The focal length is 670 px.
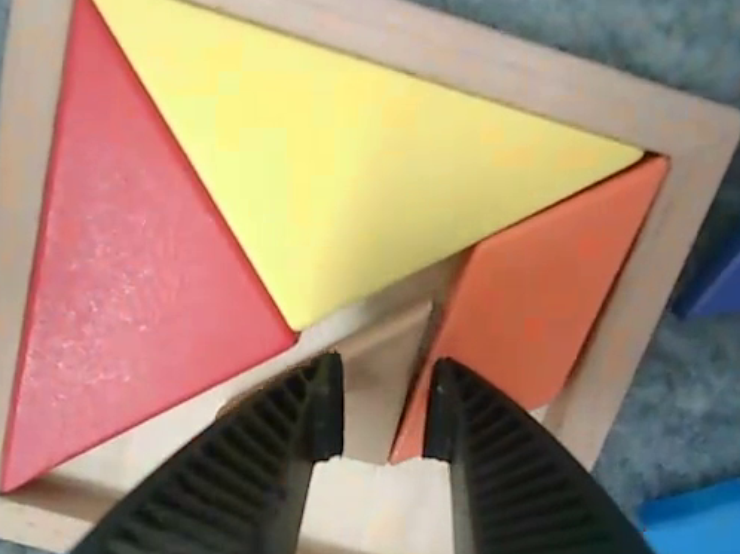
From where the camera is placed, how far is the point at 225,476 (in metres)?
0.09

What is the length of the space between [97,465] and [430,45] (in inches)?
4.36

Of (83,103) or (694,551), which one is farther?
(694,551)

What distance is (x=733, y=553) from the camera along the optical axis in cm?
13.7

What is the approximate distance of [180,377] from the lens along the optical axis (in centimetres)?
13.1

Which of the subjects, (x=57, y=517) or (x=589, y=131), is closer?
(x=589, y=131)

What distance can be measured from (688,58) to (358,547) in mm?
118

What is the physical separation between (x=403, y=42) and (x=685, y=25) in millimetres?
50

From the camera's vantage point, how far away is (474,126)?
0.370 ft

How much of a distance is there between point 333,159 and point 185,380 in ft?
0.17

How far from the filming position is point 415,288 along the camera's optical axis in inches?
5.08

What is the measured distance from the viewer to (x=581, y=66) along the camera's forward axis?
109 mm

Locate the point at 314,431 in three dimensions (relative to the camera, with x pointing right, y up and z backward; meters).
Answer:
(-0.009, -0.025, -0.111)

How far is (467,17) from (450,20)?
0.43 inches

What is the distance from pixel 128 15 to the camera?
111 mm

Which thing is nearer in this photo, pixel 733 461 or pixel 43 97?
pixel 43 97

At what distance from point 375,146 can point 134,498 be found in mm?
66

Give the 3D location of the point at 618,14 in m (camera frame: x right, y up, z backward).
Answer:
(0.043, 0.045, -0.116)

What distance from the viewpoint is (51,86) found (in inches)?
4.56

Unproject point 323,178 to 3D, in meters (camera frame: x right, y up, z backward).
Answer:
(-0.008, 0.017, -0.118)

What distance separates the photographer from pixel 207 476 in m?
0.09
